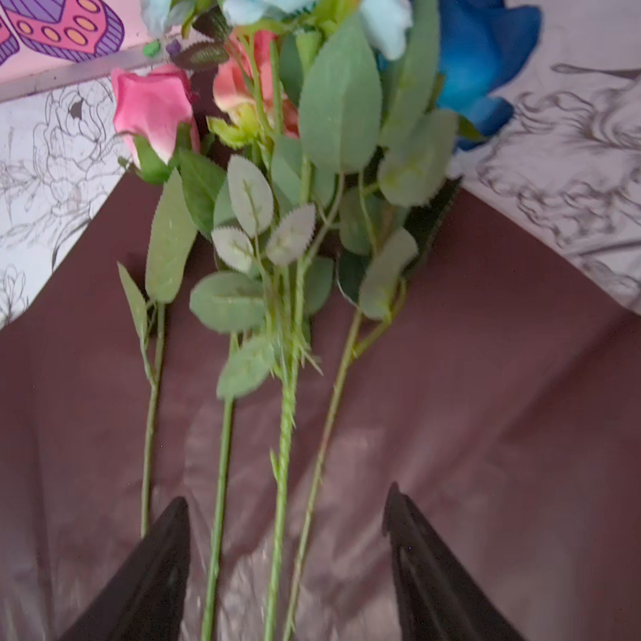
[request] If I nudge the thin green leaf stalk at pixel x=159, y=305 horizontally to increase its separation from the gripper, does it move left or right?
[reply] Left
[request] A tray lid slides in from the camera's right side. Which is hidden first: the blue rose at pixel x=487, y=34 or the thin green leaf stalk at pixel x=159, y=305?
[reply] The blue rose
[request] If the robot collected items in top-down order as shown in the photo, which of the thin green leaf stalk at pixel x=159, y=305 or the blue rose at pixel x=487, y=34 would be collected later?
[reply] The thin green leaf stalk
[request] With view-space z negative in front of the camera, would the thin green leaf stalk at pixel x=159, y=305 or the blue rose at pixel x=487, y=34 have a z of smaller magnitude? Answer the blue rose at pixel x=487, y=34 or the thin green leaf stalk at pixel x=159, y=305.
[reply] The blue rose
